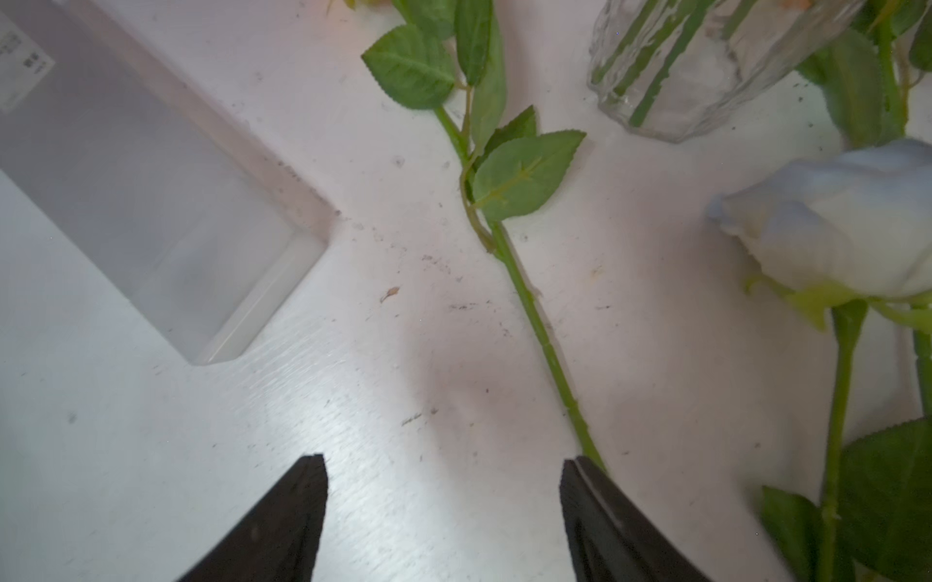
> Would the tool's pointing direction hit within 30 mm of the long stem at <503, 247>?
no
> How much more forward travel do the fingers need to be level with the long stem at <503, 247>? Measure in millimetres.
around 88 mm
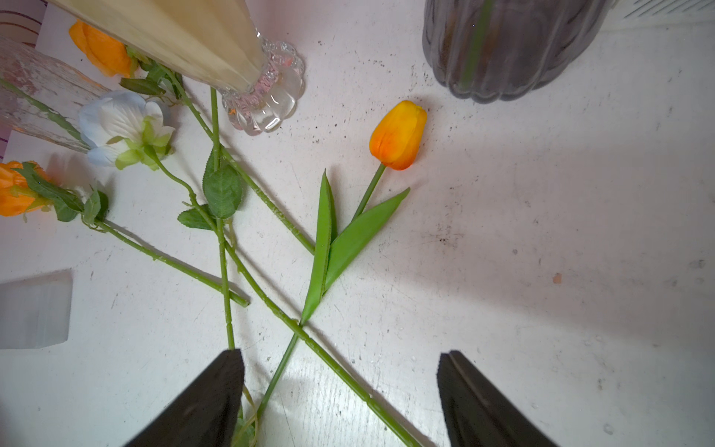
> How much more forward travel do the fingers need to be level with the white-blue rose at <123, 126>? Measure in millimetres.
around 201 mm
